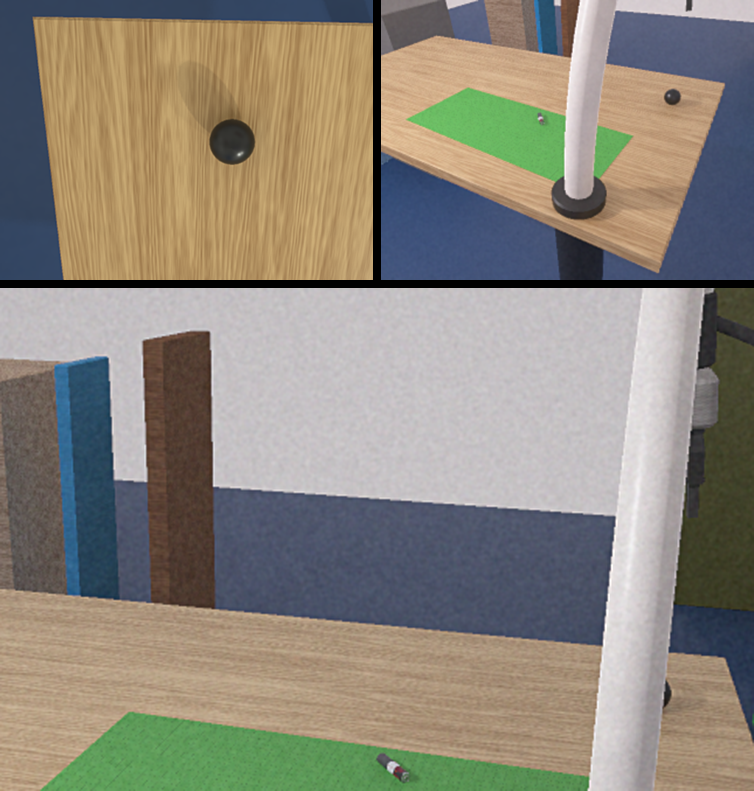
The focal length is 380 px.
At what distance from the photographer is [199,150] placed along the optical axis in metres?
0.360

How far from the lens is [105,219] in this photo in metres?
0.397

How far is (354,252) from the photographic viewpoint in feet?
1.216

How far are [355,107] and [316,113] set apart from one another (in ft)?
0.110

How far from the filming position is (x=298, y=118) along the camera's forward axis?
33.7 centimetres

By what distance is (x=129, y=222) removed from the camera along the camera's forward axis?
395mm

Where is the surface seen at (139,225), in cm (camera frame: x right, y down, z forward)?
(-4.8, 8.7, 39.4)

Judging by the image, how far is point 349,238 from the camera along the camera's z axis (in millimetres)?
367

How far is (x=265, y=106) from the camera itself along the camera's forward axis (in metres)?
0.338

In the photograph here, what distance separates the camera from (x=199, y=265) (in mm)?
399

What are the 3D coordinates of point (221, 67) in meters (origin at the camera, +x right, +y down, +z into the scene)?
(0.030, -0.063, 0.333)

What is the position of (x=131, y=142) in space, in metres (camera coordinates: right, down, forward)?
(-0.052, 0.003, 0.367)

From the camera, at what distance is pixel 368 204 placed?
0.353m
